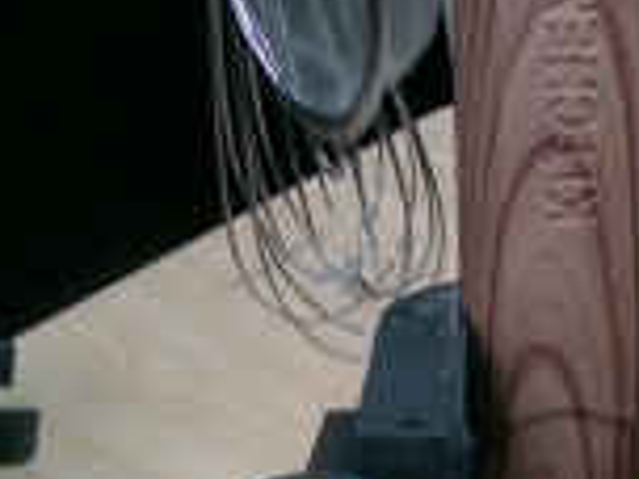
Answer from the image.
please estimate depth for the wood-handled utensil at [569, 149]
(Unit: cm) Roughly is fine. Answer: The wood-handled utensil at [569, 149] has a depth from the camera of 9 centimetres.
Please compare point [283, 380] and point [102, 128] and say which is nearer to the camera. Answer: Between point [283, 380] and point [102, 128], the one closer to the camera is point [283, 380].
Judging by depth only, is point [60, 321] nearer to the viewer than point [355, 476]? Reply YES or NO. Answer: NO.
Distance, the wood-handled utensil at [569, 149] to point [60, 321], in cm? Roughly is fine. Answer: The real-world distance between the wood-handled utensil at [569, 149] and point [60, 321] is approximately 52 centimetres.
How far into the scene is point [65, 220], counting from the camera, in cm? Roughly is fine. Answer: Looking through the camera, point [65, 220] is about 127 centimetres away.
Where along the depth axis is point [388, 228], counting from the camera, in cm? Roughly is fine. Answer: From the viewpoint of this photo, point [388, 228] is 59 centimetres away.
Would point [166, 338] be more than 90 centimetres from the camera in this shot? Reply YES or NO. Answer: NO.
